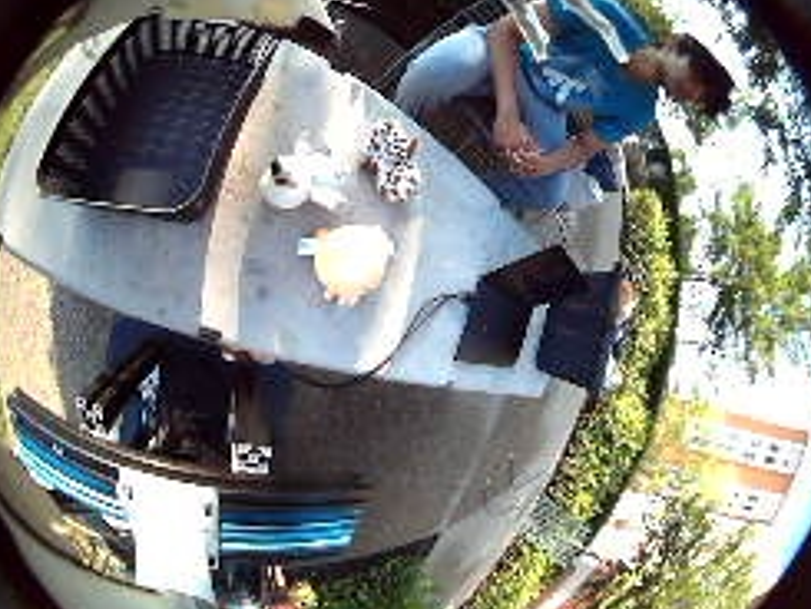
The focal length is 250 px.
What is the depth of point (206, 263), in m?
0.331
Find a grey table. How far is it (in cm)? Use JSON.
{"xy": [465, 249], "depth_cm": 64.9}
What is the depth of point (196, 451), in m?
0.370
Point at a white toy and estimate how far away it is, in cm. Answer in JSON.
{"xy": [292, 180], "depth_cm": 32.5}
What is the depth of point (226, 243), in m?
0.344
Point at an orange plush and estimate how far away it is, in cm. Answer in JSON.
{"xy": [349, 263], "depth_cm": 37.5}
